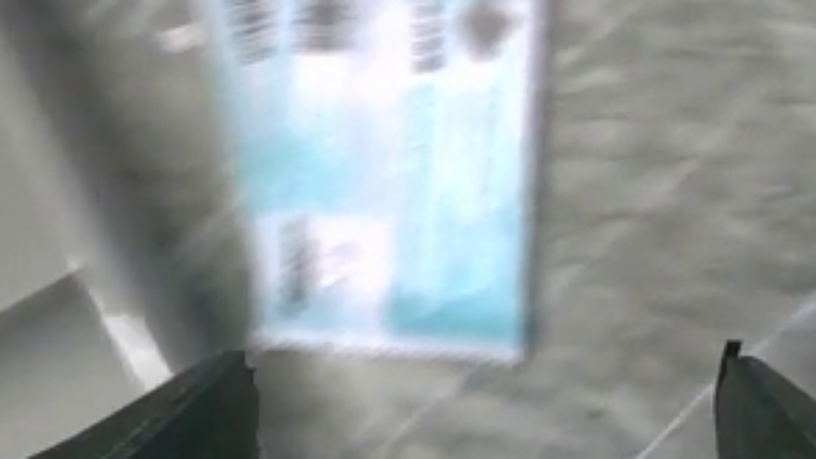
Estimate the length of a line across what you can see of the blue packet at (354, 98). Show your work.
True size ≈ 7.3 cm
Opposite edges: (216, 90), (541, 109)
Size in pixels = √((541 - 216)² + (109 - 90)²) = 326 px
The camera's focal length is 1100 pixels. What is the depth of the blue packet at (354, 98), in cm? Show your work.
Depth = focal length · true size / size in pixels = 1100 · 7.3 / 326 = 24.6 cm
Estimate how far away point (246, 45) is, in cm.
24.2
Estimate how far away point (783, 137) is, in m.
0.23
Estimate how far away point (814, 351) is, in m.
0.24
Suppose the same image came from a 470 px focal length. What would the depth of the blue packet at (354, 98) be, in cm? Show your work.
Depth = focal length · true size / size in pixels = 470 · 7.3 / 326 = 10.5 cm
